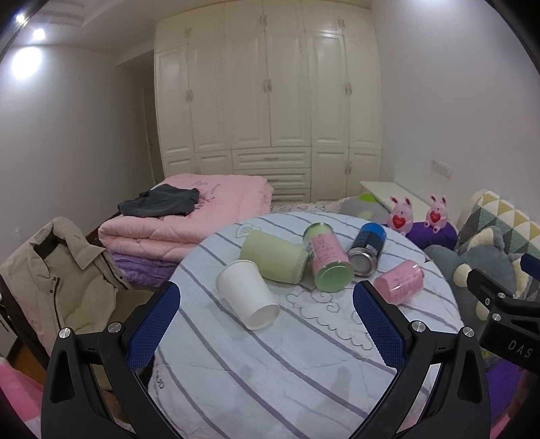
Q1. how far the white paper cup at (x=248, y=299) from the pale green cup at (x=273, y=257)
Use millimetres.
A1. 97 millimetres

Q2. how far the striped white cloth at (x=270, y=365) from the small pink cup at (x=400, y=282)
Use millimetres.
A2. 215 millimetres

Q3. how far the folded pink quilt at (x=189, y=216) from the green lid at (x=334, y=277)
Use millimetres.
A3. 857 millimetres

Q4. Hey, how wide's the white paper cup at (x=248, y=299), in millimetres?
A4. 60 millimetres

Q5. What's the camera's distance to the pale green cup at (x=273, y=257), in millimetres?
A5. 336 millimetres

